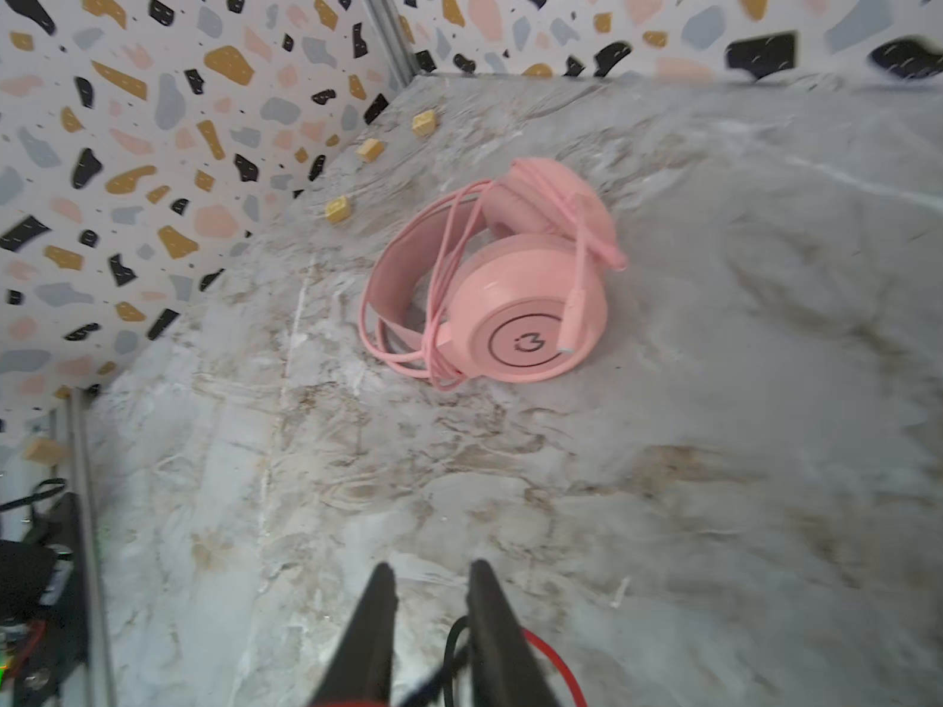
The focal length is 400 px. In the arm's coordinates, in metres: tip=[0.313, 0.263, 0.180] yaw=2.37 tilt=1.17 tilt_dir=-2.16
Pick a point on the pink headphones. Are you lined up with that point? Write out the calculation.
Pink headphones: at (519, 304)
Spot straight below the gripper: (549, 642)
Offset right in the image ≈ 0.025 m, after correcting for the viewing angle (in raw pixels, the point is left of the landing spot)
Offset up in the image ≈ 0.142 m
Image right, in the arm's axes = (cos(yaw), sin(yaw)) = (cos(2.37), sin(2.37)) = (-0.717, 0.697)
Image up, in the arm's axes = (-sin(yaw), cos(yaw)) = (-0.697, -0.717)
Move = offset right × image right + offset up × image up = 0.025 × (-0.717, 0.697) + 0.142 × (-0.697, -0.717) = (-0.117, -0.084) m
New position = tip + move = (0.313, 0.263) + (-0.117, -0.084) = (0.196, 0.179) m
Distance to move = √((-0.117)² + (-0.084)²) = 0.144 m
Lined up (within 0.02 m)? 0.144 ≥ 0.02, so no
